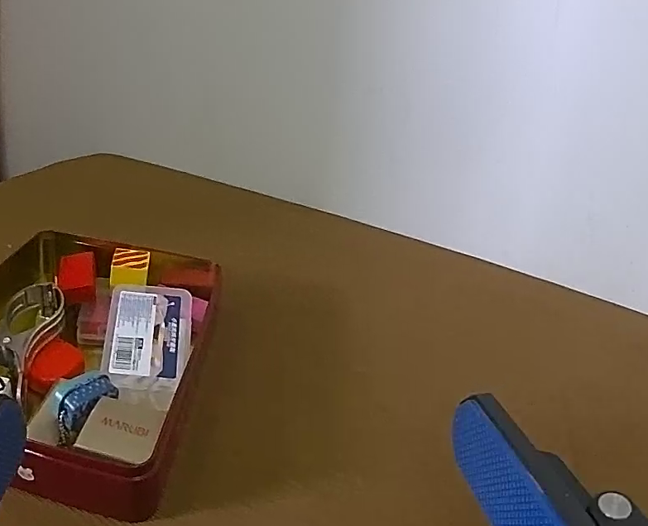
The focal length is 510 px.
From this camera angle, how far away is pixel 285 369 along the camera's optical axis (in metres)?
0.426

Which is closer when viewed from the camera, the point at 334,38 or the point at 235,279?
the point at 235,279

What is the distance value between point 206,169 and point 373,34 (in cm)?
34.3

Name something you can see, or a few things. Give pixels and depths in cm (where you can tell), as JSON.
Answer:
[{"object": "brown table", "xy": [408, 432], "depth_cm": 38.5}, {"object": "clear plastic case", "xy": [151, 332]}]

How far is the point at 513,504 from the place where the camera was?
8.9cm

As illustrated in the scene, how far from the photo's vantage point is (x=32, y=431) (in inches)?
10.33

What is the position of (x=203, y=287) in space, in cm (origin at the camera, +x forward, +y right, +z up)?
(43.0, -10.3, -2.1)

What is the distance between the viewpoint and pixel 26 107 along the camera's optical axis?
885 mm

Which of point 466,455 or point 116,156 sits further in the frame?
point 116,156

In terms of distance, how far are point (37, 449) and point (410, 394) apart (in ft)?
0.992

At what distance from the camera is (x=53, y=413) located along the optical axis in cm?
27.9

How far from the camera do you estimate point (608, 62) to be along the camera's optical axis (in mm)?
552

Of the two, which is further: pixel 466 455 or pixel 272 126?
pixel 272 126

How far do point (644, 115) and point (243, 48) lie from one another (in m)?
0.580

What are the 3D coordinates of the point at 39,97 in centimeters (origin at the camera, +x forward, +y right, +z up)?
(86.4, -55.9, 33.4)

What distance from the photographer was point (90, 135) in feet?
2.797

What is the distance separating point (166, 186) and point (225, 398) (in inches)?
18.06

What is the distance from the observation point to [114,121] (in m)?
0.824
